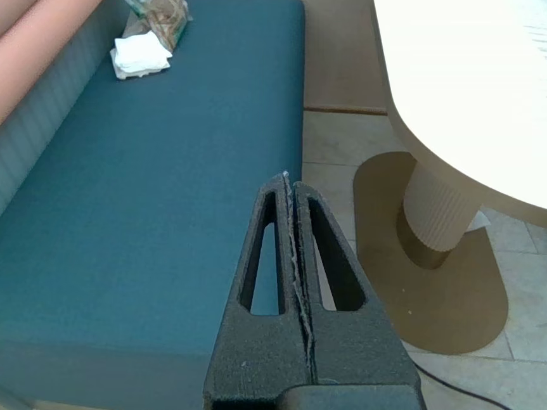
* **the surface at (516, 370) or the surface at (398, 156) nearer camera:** The surface at (516, 370)
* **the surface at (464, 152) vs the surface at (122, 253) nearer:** The surface at (464, 152)
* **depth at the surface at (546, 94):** 458 mm
